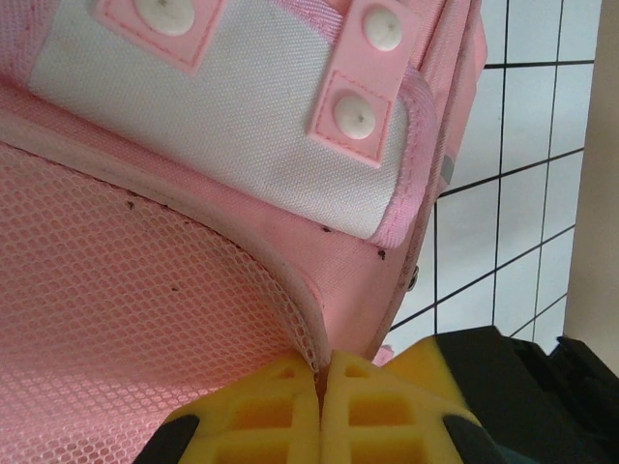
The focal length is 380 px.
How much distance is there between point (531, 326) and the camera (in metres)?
0.487

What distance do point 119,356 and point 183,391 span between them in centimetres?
1.8

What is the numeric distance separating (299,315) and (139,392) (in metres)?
0.044

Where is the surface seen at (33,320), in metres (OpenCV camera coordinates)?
(-0.058, 0.018, 0.081)

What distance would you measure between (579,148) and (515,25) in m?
0.212

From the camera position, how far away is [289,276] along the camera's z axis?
86 millimetres

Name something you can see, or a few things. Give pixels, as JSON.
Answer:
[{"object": "white panel", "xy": [214, 107]}]

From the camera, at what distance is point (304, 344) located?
0.087 m

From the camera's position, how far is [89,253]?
0.083m

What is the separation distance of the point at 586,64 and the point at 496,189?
20.9cm

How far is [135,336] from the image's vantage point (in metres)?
0.089

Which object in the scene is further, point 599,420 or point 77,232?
point 599,420

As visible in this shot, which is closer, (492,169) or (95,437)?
(95,437)

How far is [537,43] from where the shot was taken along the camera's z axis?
0.365 meters

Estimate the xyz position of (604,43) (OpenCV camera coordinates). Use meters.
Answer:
(0.368, -0.236, 0.472)

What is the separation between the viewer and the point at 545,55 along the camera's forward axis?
37.9cm

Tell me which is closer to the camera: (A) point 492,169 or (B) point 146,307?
(B) point 146,307

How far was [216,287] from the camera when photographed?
0.091 metres
